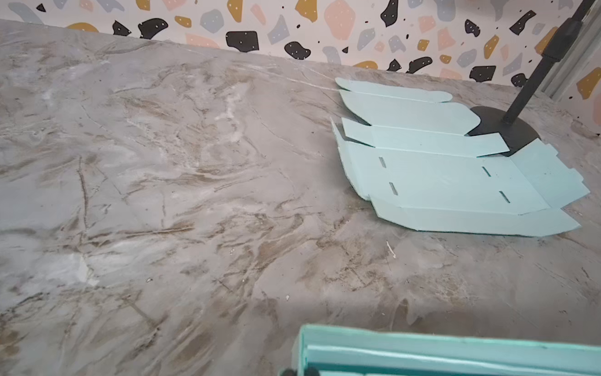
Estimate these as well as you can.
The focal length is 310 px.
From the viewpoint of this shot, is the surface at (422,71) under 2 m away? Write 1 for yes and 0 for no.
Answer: 1
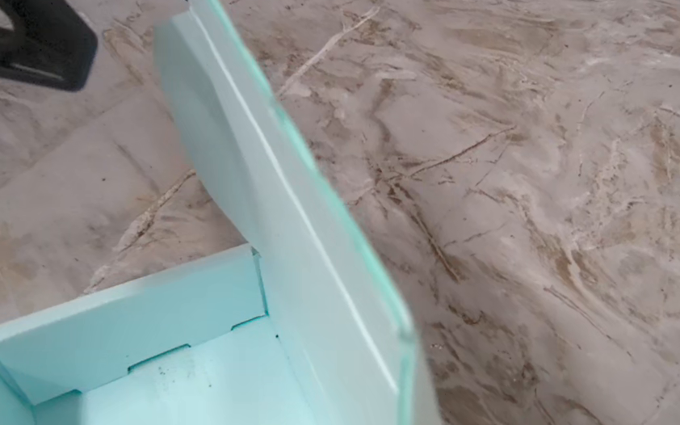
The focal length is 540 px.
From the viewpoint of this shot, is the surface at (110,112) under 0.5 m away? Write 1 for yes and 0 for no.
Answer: 1
